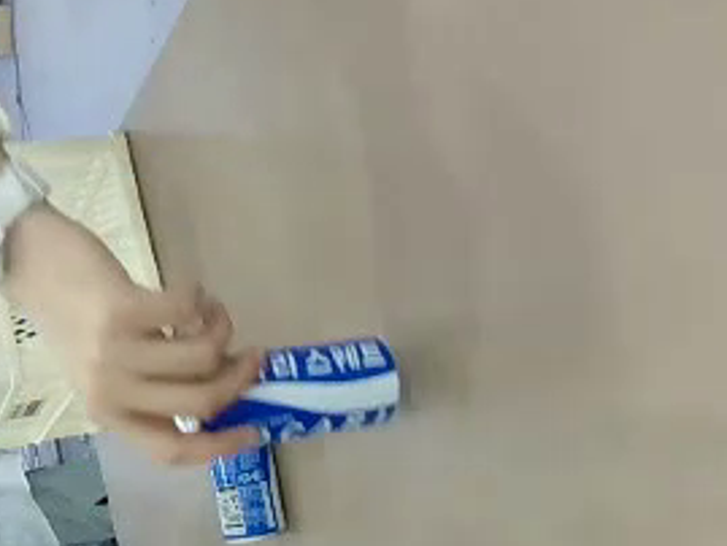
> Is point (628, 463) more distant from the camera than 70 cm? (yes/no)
no
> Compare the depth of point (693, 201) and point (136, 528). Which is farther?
point (136, 528)
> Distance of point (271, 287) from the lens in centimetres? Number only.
74.2
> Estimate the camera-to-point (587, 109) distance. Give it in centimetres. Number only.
43.8
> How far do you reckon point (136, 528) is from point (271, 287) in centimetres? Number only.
53.4
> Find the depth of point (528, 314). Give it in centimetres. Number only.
48.9
